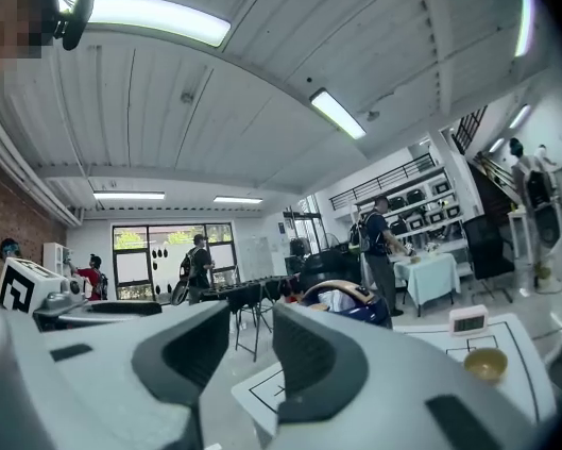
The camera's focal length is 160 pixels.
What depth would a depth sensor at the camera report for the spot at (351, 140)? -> 2.70 m.
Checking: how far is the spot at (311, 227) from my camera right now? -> 5.74 m.
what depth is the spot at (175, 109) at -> 1.27 m.
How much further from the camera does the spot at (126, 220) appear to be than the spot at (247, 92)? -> 1.50 m.
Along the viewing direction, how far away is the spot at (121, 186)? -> 2.00 m.
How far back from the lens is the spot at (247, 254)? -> 4.51 m.
